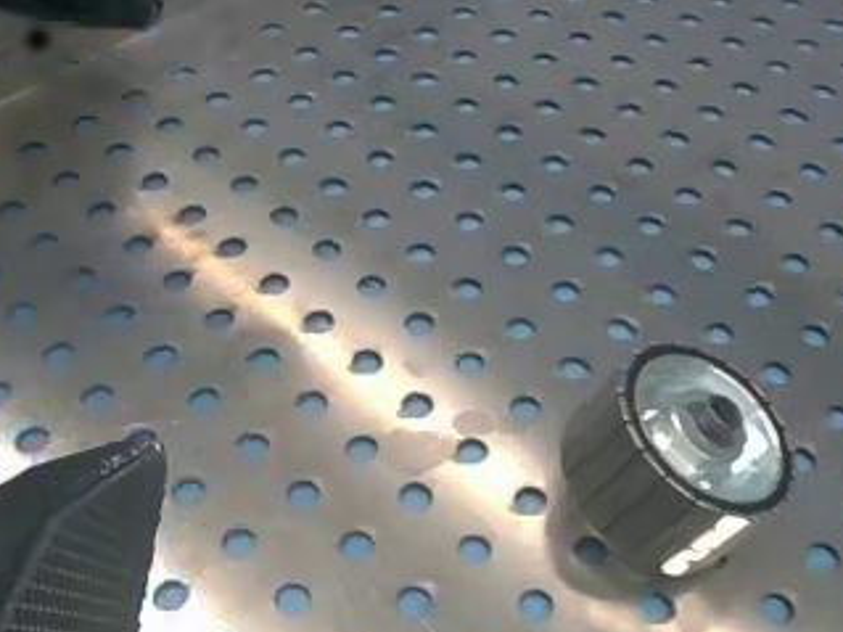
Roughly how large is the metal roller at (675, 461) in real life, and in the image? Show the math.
True size ~ 3.6 cm
Opposite edges: (605, 387), (743, 532)
Size in pixels = sqrt((743 - 605)**2 + (532 - 387)**2) = 200 px
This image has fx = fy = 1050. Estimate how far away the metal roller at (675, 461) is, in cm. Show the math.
Distance from the camera = focal length * true size / size in pixels = 1050 * 3.6 / 200 = 18.9 cm
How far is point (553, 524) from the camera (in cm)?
21.6
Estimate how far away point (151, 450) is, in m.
0.100
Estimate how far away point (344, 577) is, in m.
0.207
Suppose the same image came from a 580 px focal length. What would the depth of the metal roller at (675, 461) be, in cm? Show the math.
Distance from the camera = focal length * true size / size in pixels = 580 * 3.6 / 200 = 10.4 cm
